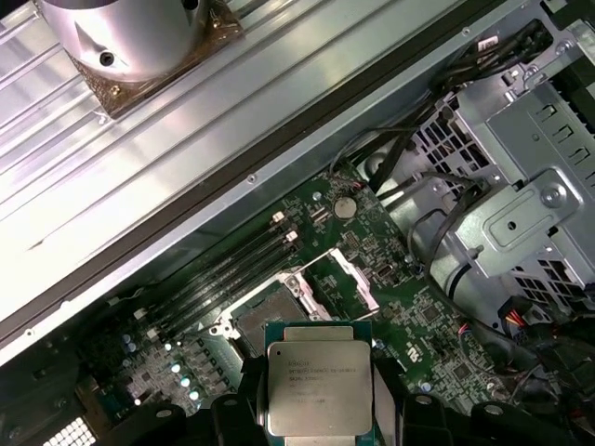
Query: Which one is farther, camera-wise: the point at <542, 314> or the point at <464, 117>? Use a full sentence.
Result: Of the point at <542, 314> and the point at <464, 117>, the one with the larger depth is the point at <542, 314>.
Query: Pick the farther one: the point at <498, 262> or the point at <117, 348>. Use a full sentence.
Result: Comparing the point at <498, 262> with the point at <117, 348>, the object at greater depth is the point at <117, 348>.
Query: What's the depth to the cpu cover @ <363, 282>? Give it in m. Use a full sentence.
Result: The cpu cover @ <363, 282> appears at a camera distance of 0.331 meters.
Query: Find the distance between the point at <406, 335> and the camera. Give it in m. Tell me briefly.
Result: The scene depth at the point at <406, 335> is 0.331 meters.
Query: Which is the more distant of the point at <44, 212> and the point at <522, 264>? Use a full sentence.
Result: Ranking the point at <44, 212> and the point at <522, 264> by depth, the farther comes out as the point at <44, 212>.
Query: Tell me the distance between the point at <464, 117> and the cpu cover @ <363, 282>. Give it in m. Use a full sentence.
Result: distance from the point at <464, 117> to the cpu cover @ <363, 282> is roughly 0.158 meters
